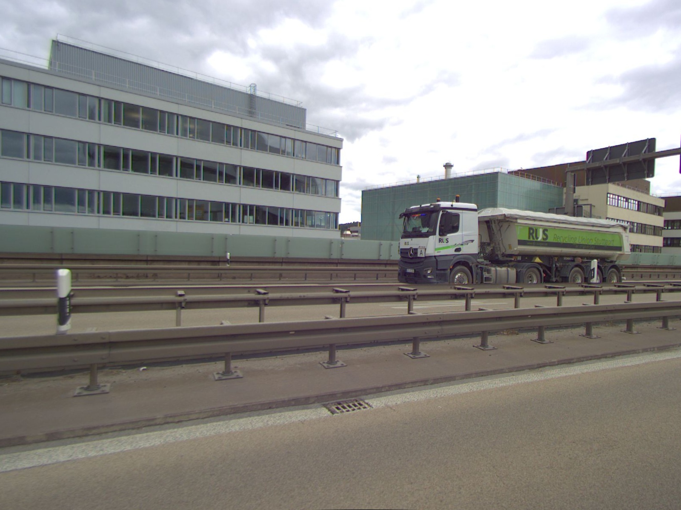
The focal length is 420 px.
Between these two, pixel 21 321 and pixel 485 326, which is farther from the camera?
pixel 21 321

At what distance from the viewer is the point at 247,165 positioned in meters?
43.5

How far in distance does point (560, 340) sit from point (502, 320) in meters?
1.46

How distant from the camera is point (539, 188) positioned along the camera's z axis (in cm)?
7325

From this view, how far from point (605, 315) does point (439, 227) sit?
8.73 meters

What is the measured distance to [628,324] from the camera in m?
8.63

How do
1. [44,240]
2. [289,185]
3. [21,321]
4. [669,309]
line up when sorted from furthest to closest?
[289,185] > [44,240] > [669,309] > [21,321]

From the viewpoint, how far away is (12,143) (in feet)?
120

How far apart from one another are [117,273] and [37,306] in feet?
45.7

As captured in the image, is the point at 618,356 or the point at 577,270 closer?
the point at 618,356

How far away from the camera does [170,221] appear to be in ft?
129

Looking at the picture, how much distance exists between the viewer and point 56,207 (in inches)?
1366

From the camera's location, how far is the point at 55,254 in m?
17.4

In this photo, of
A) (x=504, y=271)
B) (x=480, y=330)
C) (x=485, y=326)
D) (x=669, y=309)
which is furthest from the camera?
(x=504, y=271)

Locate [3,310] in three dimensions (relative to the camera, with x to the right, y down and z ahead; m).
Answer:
(-4.10, 0.66, 5.42)

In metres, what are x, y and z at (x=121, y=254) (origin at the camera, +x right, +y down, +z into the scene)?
(-9.18, -0.01, 18.29)

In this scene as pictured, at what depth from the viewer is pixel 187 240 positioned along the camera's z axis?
1936 cm

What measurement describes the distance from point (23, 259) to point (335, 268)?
12.6 meters

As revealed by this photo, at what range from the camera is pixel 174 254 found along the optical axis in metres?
19.1

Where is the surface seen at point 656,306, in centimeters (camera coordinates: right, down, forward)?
(649, 101, 817)

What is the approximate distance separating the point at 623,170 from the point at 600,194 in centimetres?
5332

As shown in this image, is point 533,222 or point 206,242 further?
point 206,242

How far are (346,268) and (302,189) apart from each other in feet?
90.4
